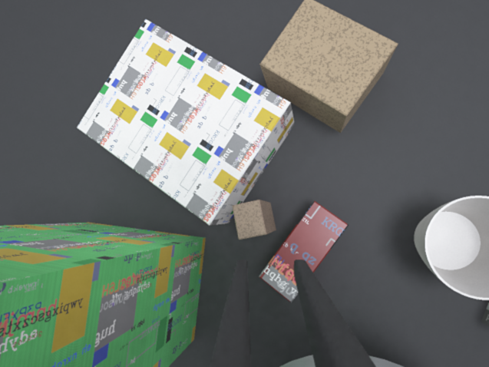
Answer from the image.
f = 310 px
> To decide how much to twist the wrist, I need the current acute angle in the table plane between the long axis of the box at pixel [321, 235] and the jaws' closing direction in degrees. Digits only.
53
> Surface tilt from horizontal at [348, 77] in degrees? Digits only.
0
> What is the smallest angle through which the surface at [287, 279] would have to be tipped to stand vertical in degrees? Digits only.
90
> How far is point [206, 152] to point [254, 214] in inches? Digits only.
2.2
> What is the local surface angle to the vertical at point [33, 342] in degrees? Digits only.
0
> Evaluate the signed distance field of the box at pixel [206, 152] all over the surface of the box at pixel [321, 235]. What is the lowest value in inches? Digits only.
1.8
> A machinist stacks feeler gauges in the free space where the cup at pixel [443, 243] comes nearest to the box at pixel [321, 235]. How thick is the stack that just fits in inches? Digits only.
1.7
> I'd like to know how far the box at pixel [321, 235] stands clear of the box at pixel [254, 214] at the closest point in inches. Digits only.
0.4
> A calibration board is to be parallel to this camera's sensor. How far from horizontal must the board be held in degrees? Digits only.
13
